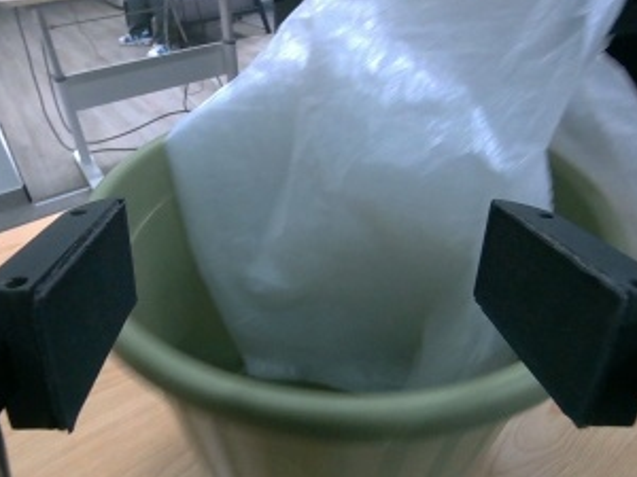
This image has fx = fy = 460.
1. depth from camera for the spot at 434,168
18.1 cm
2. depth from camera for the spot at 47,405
6.7 cm
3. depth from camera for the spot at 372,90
19.3 cm
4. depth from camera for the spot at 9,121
227.6 cm
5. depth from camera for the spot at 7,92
263.5 cm
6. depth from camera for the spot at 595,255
8.1 cm
